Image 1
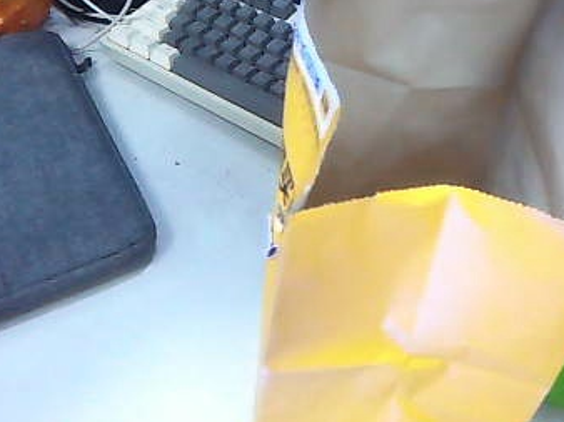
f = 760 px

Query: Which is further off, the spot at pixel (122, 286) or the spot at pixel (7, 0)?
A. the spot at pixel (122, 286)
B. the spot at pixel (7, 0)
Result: B
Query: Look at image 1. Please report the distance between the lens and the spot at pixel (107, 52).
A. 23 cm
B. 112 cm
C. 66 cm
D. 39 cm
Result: C
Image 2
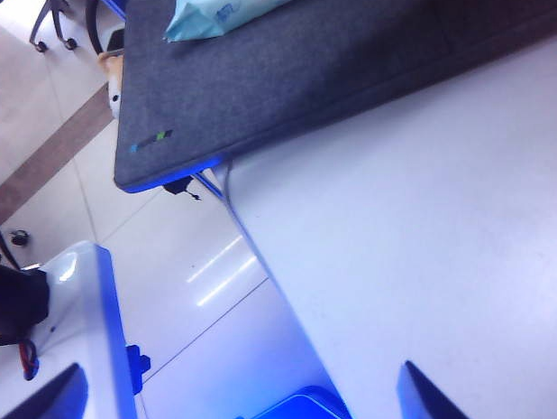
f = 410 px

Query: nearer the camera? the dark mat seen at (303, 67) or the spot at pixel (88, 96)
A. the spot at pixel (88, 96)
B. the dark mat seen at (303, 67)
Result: B
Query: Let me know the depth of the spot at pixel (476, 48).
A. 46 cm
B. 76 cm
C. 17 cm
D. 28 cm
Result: D
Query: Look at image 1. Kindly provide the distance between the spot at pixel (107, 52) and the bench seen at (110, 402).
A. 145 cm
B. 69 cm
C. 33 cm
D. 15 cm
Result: C
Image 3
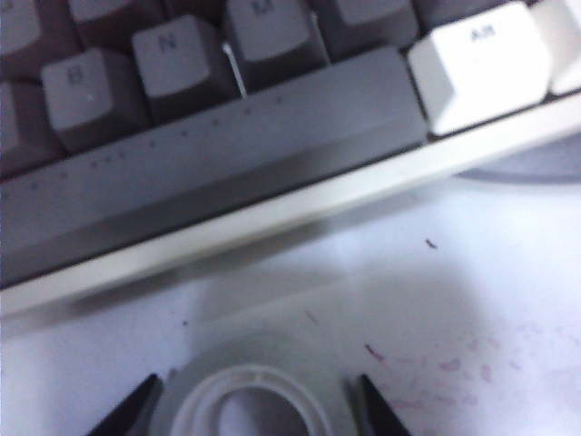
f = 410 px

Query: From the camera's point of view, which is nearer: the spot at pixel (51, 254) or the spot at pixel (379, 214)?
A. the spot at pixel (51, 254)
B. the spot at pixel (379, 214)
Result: A
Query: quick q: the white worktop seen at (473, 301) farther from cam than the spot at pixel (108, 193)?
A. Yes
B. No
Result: A
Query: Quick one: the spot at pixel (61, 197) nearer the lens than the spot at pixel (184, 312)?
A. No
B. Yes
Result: B
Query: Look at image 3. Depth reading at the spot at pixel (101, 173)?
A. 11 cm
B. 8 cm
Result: B
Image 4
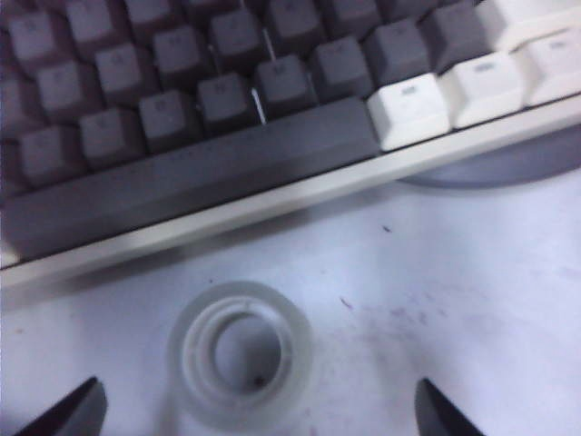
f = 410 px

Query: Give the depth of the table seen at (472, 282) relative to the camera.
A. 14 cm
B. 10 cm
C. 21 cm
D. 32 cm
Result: A
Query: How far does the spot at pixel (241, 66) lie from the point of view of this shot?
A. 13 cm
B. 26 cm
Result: A
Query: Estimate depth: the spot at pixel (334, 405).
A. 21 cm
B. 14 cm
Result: B
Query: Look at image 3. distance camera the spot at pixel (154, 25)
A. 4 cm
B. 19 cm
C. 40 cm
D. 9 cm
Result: D
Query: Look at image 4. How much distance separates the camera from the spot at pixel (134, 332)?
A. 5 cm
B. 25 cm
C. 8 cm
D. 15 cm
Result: D
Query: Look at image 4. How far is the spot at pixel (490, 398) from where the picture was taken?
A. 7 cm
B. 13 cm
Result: B
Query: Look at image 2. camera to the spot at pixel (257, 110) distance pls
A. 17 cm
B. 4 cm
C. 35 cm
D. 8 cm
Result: C
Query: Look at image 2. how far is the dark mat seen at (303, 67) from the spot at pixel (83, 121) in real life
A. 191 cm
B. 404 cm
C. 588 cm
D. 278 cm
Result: A
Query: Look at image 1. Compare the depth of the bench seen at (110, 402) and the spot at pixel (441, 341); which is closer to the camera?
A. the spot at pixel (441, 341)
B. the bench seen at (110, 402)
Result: A
